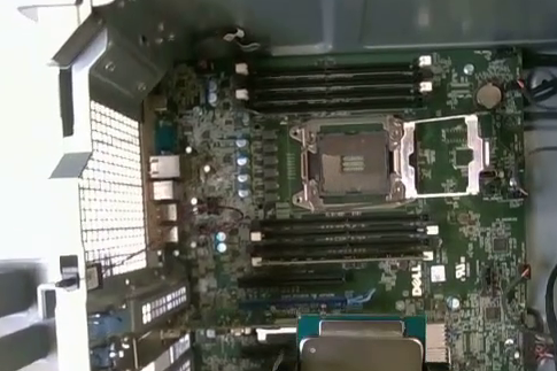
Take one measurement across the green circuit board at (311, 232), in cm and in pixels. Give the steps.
Real size ~ 28.6 cm
Opposite edges: (185, 238), (523, 223)
Size in pixels = sqrt((523 - 185)**2 + (238 - 223)**2) = 338 px
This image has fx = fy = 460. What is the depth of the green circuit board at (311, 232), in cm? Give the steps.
Depth = focal length * real size / size in pixels = 460 * 28.6 / 338 = 38.9 cm
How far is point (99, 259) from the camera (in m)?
0.27
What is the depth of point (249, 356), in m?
0.39
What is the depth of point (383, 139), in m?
0.38
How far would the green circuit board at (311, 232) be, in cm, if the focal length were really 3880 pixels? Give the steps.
Depth = focal length * real size / size in pixels = 3880 * 28.6 / 338 = 328.3 cm
